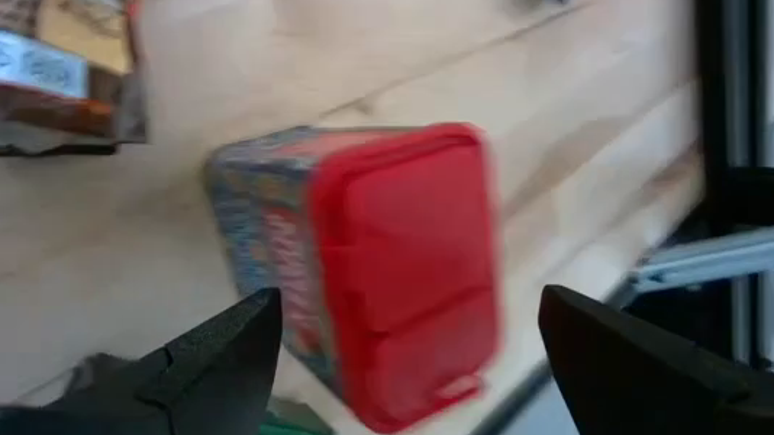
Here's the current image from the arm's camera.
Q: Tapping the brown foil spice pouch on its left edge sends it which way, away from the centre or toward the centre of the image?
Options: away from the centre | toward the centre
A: toward the centre
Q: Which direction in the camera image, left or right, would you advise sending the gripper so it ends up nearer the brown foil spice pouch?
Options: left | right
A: left
